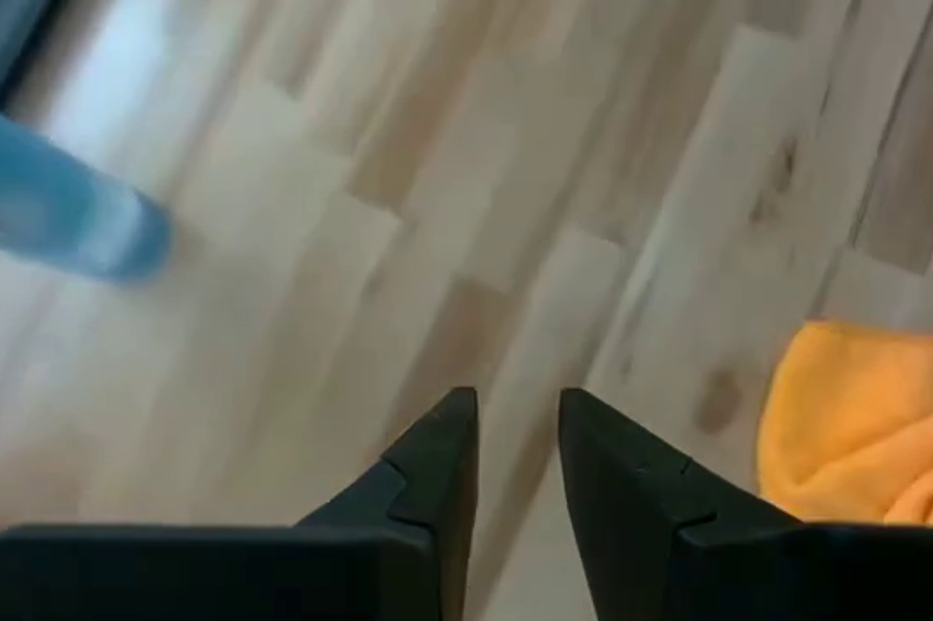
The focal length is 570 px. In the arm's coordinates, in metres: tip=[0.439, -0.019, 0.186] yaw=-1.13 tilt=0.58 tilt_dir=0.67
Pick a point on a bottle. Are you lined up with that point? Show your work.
Bottle: pixel (32, 199)
Where the gripper would land: (549, 432)
Offset right in the image ≈ -0.221 m
Offset up in the image ≈ 0.100 m
Image right, in the arm's axes = (cos(yaw), sin(yaw)) = (cos(-1.13), sin(-1.13)) = (0.427, -0.904)
Image up, in the arm's axes = (-sin(yaw), cos(yaw)) = (0.904, 0.427)
Move = offset right × image right + offset up × image up = -0.221 × (0.427, -0.904) + 0.100 × (0.904, 0.427) = (-0.004, 0.242) m
New position = tip + move = (0.439, -0.019) + (-0.004, 0.242) = (0.435, 0.223) m
Distance to move = √((-0.004)² + 0.242²) = 0.242 m
Lined up (within 0.02 m)? 0.242 ≥ 0.02, so no
